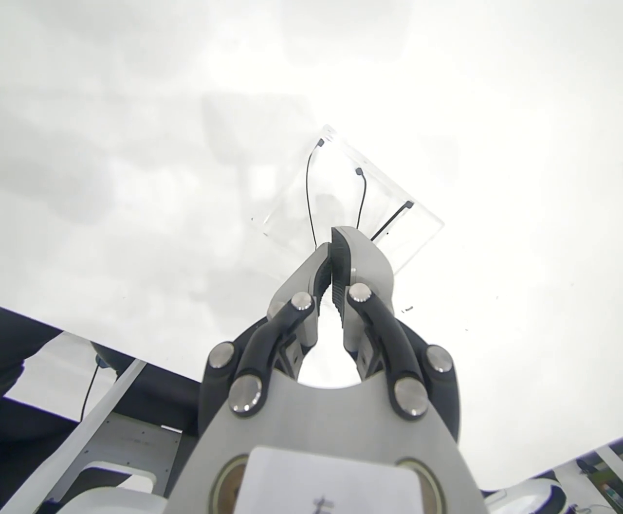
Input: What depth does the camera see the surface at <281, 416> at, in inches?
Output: 2.2 inches.
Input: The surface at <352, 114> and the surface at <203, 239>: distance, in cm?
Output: 14.3 centimetres.
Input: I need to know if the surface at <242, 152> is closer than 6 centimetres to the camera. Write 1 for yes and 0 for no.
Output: 0
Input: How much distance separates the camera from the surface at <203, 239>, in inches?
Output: 6.7 inches.
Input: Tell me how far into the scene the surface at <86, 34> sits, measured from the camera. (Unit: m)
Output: 0.116 metres.
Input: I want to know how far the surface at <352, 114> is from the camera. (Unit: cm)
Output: 14.2 centimetres.
